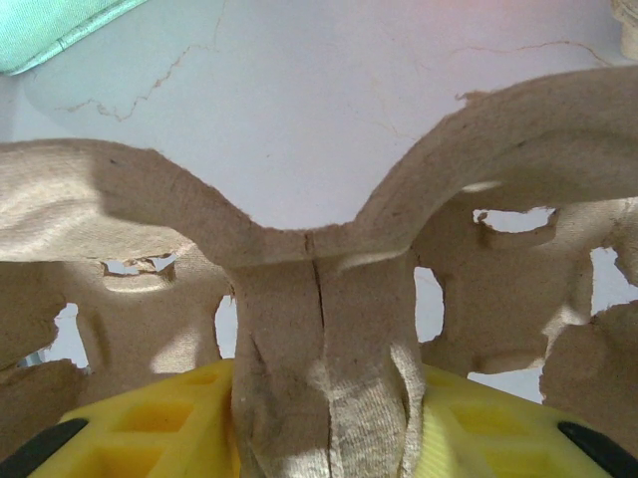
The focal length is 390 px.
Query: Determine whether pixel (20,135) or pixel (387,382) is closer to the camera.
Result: pixel (387,382)
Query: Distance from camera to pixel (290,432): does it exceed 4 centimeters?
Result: yes
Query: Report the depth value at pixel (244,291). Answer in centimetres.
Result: 6.8
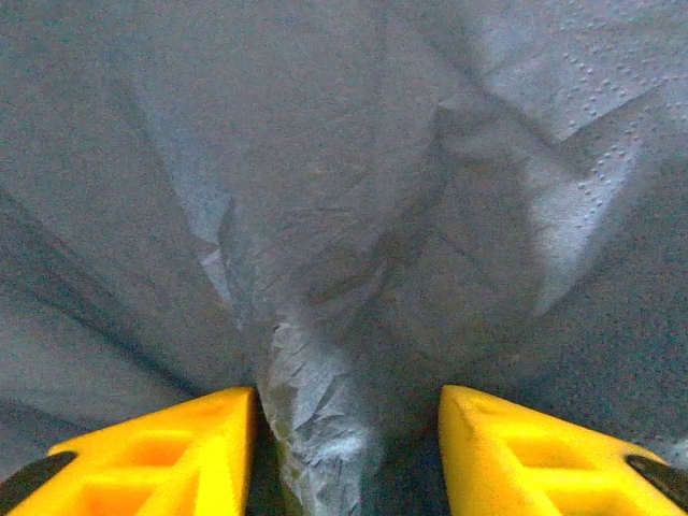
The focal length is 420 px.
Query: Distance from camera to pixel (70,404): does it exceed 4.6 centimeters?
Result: yes
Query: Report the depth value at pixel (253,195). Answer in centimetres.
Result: 9.3
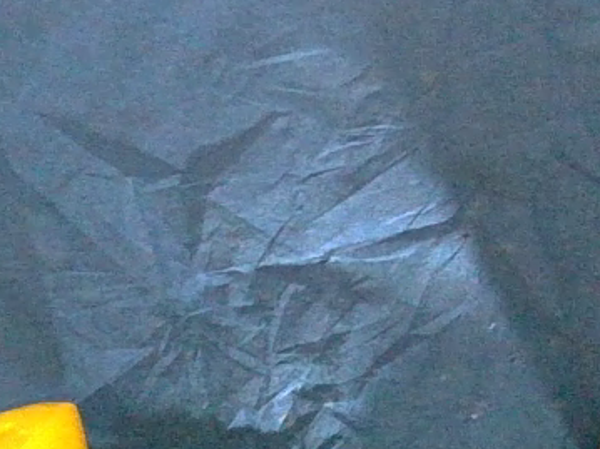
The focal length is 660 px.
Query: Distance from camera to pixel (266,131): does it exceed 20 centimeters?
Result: no
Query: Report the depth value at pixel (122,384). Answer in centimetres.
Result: 9.9
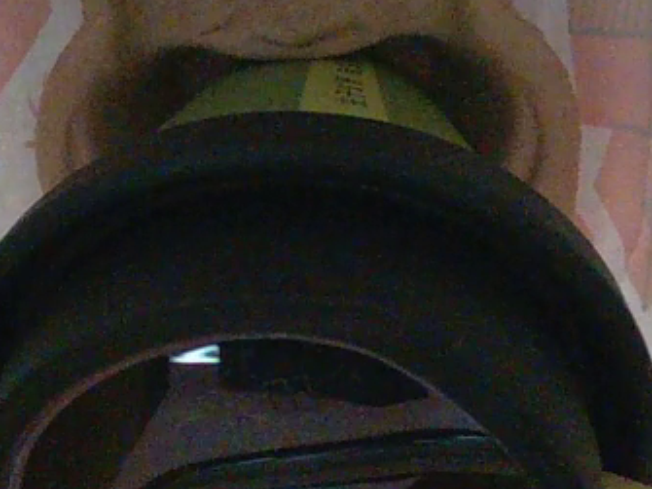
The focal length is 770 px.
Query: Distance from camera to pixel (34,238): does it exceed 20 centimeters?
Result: no
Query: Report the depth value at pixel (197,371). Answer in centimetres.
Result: 7.1
